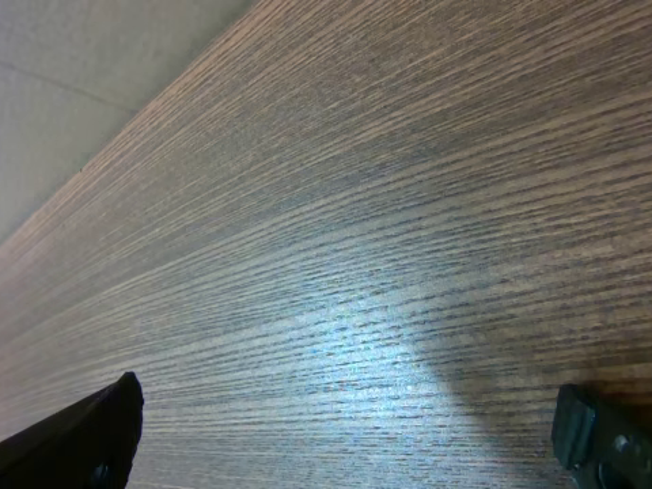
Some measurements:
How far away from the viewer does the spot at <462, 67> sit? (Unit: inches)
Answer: The depth is 4.9in.
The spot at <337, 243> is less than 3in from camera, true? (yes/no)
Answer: no
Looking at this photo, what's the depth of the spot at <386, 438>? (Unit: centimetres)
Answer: It's roughly 12.8cm from the lens.
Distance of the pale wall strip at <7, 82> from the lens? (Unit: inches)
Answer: I'd estimate 9.4in.
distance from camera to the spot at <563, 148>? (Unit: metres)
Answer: Depth: 0.103m.
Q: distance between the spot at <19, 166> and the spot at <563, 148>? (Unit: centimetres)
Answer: Best guess: 33.6cm.
